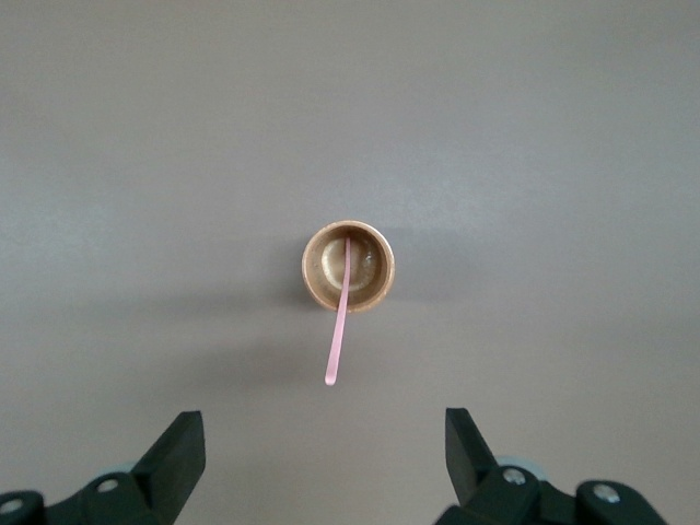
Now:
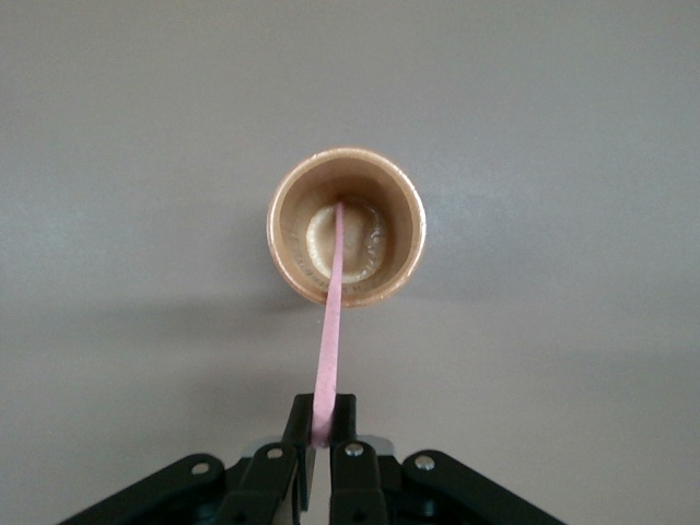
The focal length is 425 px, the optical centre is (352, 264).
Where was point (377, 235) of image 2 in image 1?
[370, 258]
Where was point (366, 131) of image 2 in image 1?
[361, 185]
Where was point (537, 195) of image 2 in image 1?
[481, 227]
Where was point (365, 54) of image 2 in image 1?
[360, 131]
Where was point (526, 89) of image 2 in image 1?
[473, 153]
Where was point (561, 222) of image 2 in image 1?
[498, 246]
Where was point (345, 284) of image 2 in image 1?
[349, 295]
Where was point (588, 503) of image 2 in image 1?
[518, 438]
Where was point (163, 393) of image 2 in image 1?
[226, 368]
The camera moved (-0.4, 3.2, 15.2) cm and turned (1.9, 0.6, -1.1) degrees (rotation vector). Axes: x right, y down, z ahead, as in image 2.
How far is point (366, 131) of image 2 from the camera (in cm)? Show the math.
In image 1: (361, 185)
Lens distortion: small
With the camera's turn undone = (361, 185) rotated by (-1.9, -0.6, 1.1) degrees = (358, 200)
Shift in y = 200 - 131 = 69 px
Pixels from centre = 200 - 264 = -64 px
Depth = (focal length × move down - pixels from centre × move ahead) / shift = (425 × 3.2 - (-64) × 15.2) / 69 = (1360 - (-972.8)) / 69 = 2332.8 / 69 = 33.8 cm
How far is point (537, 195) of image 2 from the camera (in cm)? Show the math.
In image 1: (481, 227)
Lens distortion: small
With the camera's turn undone = (481, 227) rotated by (-1.9, -0.6, 1.1) degrees = (476, 244)
Shift in x = 476 - 537 = -61 px
Pixels from centre = 476 - 352 = 124 px
Depth = (focal length × move right - pixels from centre × move ahead) / shift = (425 × (-0.4) - 124 × 15.2) / (-61) = (-170 - 1884.8) / (-61) = -2054.8 / (-61) = 33.7 cm
